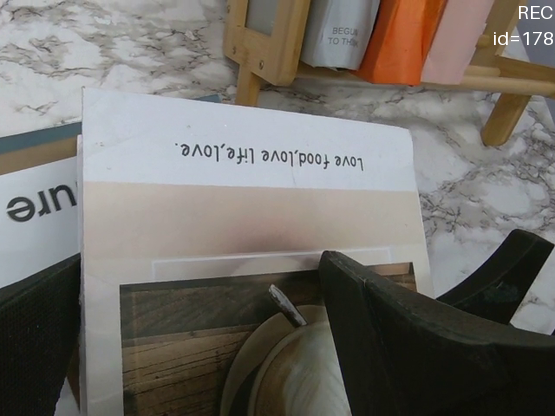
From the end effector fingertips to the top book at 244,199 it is 0.03 meters.
